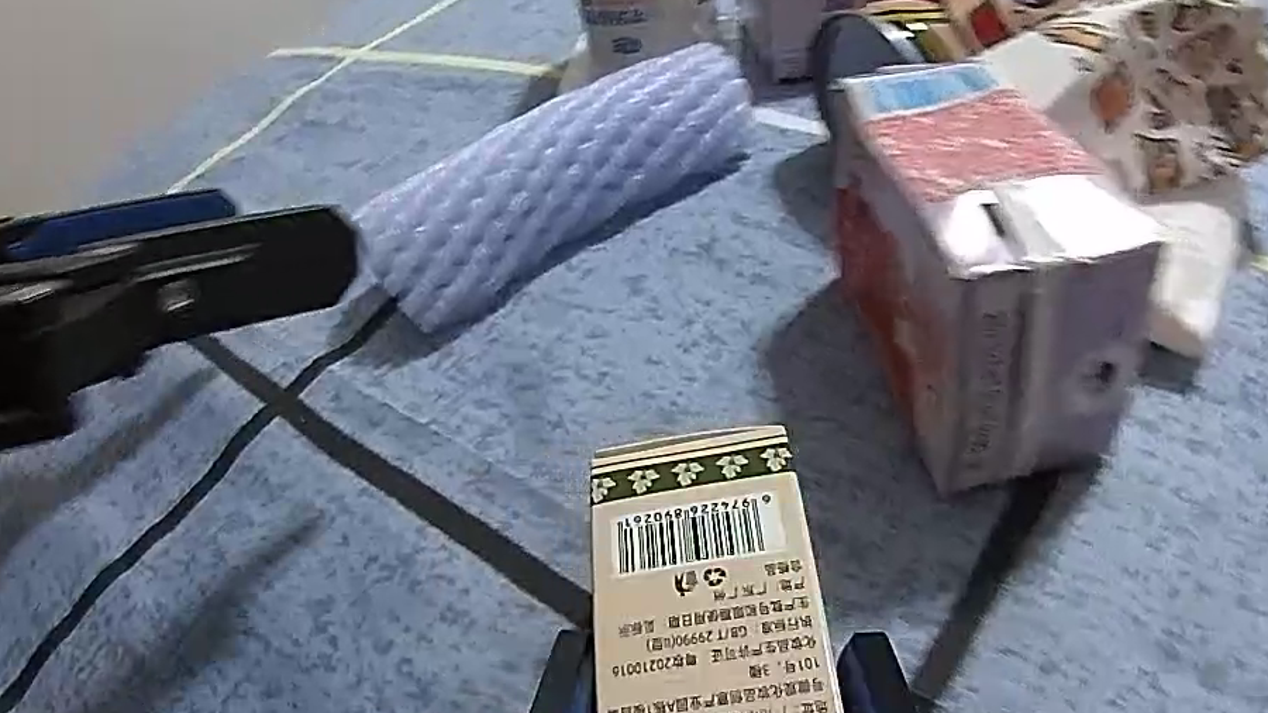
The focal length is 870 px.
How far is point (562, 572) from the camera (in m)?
0.16
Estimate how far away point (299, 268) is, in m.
0.14
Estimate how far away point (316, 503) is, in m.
0.18
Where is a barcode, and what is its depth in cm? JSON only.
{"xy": [696, 536], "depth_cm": 11.7}
